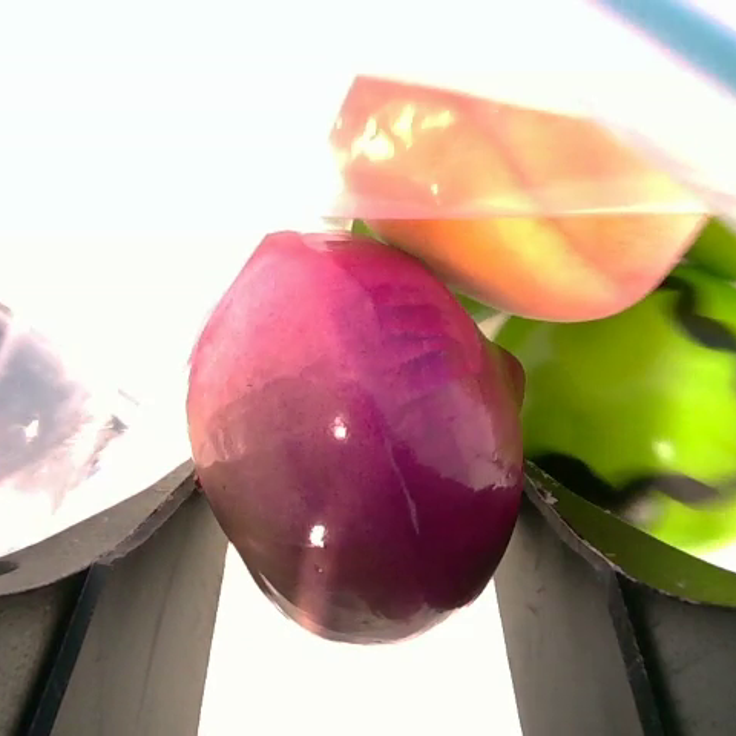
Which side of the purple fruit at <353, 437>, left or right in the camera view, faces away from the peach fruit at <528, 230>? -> left
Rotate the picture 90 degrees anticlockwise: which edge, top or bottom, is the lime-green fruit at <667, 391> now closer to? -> top
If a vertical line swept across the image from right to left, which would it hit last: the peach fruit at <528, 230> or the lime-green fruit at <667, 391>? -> the peach fruit
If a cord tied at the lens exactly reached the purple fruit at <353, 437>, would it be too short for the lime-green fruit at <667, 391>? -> yes
